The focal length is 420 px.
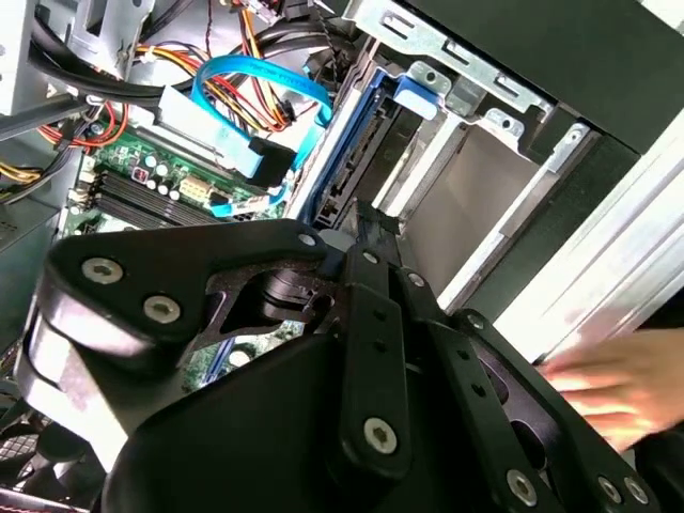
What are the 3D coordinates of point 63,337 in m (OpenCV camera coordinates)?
(-0.044, 0.013, 0.067)

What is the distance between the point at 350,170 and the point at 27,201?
30.3 cm

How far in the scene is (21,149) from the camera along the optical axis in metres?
0.324

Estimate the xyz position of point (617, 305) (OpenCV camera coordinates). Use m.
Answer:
(0.269, 0.049, 0.406)

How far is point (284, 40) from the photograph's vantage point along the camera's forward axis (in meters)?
0.231

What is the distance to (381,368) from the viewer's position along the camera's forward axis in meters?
0.077

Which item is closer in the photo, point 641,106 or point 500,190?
point 641,106

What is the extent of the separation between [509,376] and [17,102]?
0.199m

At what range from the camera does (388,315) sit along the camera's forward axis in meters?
0.093

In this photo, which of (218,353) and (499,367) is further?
(218,353)

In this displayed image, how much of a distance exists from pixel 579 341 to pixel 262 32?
0.405 metres

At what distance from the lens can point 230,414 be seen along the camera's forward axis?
0.208 feet

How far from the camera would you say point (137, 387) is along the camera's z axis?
0.066 metres

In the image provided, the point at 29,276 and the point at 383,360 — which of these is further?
the point at 29,276

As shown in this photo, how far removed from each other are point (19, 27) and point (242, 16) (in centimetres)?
10.7

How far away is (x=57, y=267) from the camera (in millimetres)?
66

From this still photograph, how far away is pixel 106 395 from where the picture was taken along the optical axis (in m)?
0.063

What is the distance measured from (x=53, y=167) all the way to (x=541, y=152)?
327 mm

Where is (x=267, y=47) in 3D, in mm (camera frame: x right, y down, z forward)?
(-40, -114, 232)

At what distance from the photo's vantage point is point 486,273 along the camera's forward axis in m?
0.184

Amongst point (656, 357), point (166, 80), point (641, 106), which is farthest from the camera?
point (656, 357)

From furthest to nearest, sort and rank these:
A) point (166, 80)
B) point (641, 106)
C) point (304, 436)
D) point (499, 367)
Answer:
1. point (166, 80)
2. point (641, 106)
3. point (499, 367)
4. point (304, 436)
